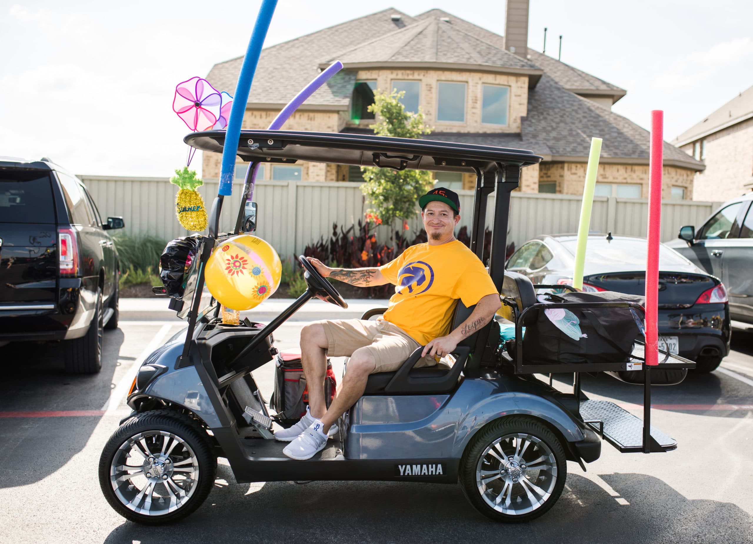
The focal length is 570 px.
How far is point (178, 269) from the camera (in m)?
2.777
